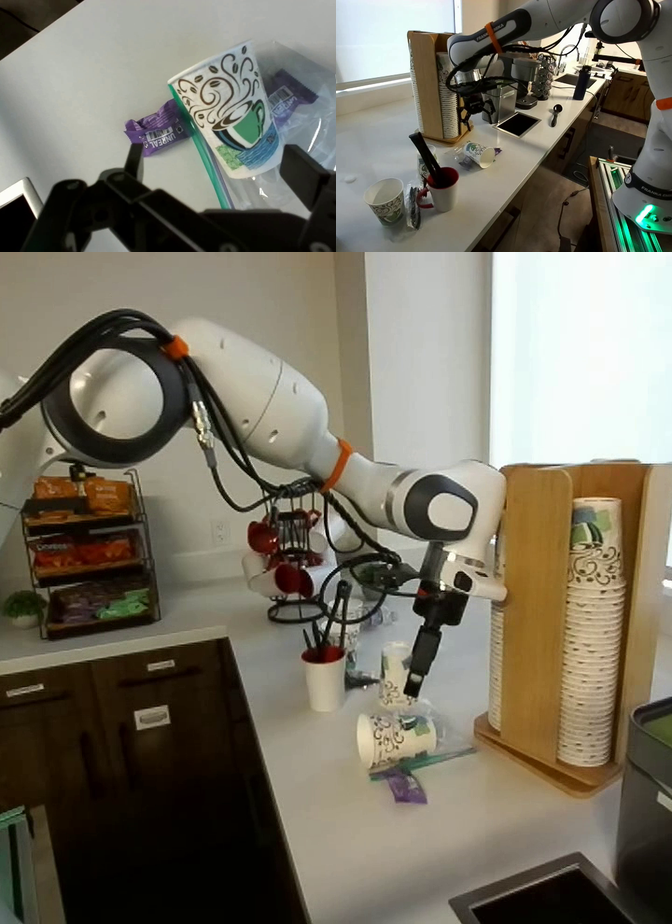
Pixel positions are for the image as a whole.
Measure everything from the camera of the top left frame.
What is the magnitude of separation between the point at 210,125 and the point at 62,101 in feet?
0.66

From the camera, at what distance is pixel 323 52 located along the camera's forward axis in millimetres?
279

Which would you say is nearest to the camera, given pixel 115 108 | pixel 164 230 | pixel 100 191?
pixel 164 230

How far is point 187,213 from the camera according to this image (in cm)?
8.6

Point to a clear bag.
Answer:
(316,139)

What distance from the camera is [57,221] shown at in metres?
0.09

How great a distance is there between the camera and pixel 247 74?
223 mm

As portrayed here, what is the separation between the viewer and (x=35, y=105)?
335 millimetres

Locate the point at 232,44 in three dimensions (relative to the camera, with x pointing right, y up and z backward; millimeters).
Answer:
(73, 92, -292)

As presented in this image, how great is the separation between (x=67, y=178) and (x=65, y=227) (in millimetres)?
271

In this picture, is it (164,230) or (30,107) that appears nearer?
(164,230)

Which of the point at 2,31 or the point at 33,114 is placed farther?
the point at 2,31

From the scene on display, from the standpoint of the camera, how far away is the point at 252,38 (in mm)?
289

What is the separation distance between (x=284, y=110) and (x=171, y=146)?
0.13 metres

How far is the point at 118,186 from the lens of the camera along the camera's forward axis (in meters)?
0.11

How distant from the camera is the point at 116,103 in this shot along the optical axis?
0.32m

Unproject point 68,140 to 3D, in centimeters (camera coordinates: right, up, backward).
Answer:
(-12.8, -1.9, -33.0)

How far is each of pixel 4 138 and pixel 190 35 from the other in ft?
0.92
